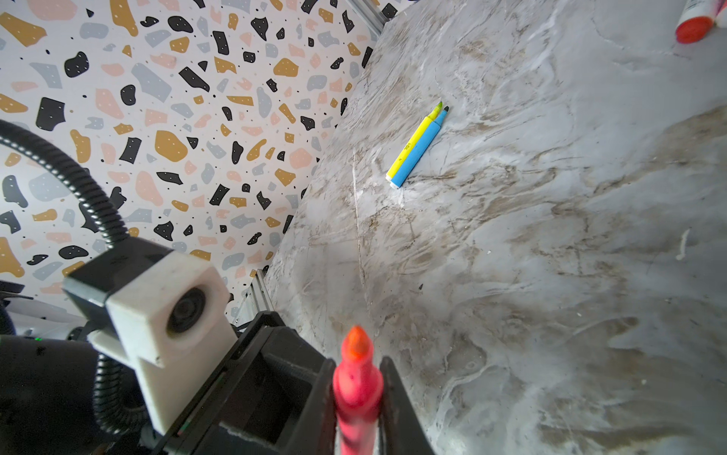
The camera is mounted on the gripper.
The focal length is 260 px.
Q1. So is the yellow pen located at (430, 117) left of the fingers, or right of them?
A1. right

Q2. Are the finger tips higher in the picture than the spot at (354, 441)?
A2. Yes

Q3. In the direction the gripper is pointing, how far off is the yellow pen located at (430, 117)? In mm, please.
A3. 318

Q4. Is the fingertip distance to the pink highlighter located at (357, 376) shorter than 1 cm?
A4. No

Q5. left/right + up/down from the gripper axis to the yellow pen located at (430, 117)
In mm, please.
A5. 105 to the right, 52 up

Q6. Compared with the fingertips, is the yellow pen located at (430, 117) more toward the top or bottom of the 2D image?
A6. Top

